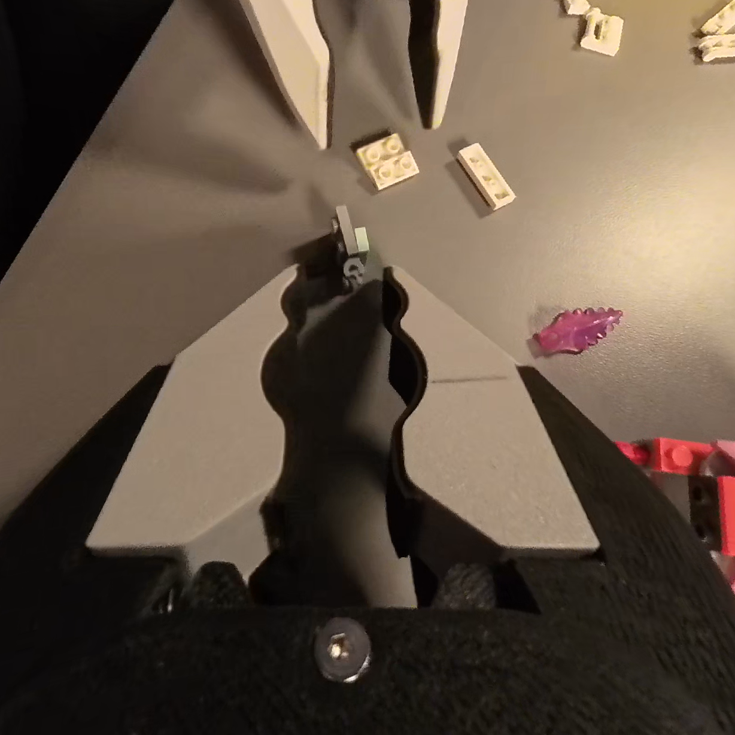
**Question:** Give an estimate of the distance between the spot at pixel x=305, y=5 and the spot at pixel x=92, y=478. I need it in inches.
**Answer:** 4.9 inches

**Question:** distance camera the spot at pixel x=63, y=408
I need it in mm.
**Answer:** 138 millimetres

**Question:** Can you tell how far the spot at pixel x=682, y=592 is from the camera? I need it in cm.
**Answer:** 6.4 centimetres

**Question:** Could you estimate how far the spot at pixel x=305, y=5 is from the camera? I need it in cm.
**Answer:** 11.8 centimetres

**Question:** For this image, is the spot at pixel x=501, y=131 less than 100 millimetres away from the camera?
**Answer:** no

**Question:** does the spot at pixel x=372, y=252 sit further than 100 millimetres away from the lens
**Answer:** yes

